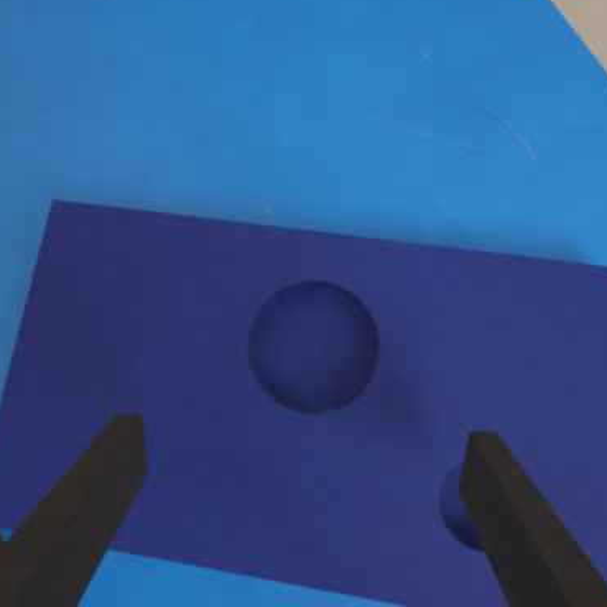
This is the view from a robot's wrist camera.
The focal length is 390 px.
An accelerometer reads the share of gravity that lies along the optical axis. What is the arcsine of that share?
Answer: Approx. 82 deg.
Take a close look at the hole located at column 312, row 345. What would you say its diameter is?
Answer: Approx. 0.042 meters.
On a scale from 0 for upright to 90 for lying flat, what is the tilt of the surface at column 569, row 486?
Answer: Approx. 90 deg.
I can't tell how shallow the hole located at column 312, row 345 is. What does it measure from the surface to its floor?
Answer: Approx. 0.009 meters.
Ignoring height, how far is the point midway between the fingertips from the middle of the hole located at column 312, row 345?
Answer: Approx. 0.028 meters.
